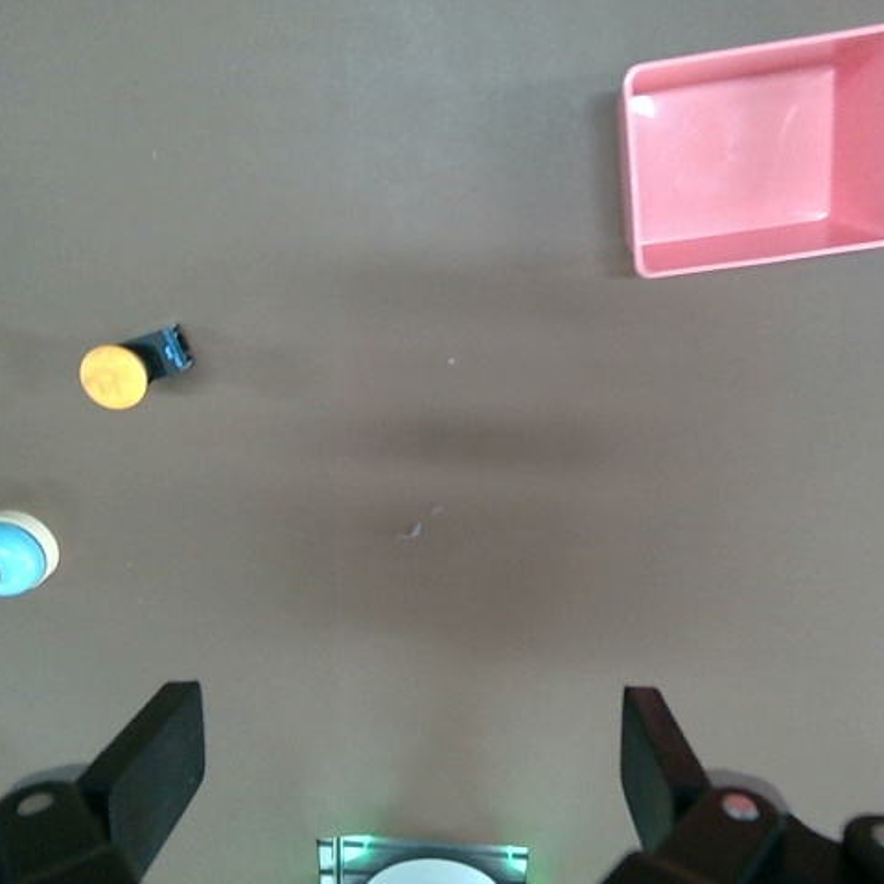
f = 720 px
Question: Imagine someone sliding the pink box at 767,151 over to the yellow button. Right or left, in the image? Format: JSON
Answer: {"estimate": "left"}

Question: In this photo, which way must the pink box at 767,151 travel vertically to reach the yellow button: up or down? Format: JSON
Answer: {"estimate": "down"}

